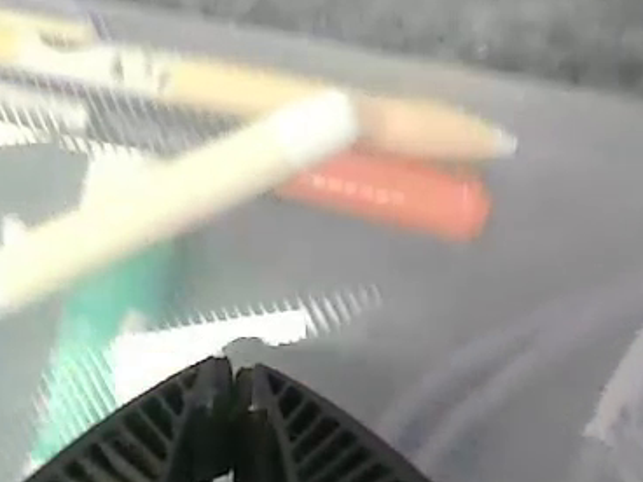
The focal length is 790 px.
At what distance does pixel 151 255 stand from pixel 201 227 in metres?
0.013

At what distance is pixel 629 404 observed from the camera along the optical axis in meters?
0.170

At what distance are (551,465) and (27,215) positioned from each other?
127 millimetres

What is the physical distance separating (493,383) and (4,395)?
10.7 cm

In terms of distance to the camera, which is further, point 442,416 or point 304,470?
point 442,416

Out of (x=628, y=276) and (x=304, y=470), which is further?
(x=628, y=276)

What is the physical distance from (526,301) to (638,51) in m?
0.063

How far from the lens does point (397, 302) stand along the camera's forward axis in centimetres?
17.5

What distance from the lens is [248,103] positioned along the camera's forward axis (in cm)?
18.4

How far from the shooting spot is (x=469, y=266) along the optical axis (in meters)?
0.176

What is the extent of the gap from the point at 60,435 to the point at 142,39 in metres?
0.094

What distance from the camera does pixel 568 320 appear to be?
17.4 centimetres

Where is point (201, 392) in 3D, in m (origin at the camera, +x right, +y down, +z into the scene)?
(-0.018, 0.023, 0.120)

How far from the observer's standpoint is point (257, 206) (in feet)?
0.588

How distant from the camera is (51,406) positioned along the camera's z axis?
17.2cm

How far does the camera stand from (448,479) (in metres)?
0.168

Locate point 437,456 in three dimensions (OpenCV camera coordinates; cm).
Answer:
(2.4, 4.5, 16.8)

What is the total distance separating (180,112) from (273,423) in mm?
93

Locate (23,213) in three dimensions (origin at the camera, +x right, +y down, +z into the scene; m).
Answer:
(-0.069, -0.006, 0.180)

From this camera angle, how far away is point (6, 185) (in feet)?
0.596

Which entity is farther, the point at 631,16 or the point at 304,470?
the point at 631,16
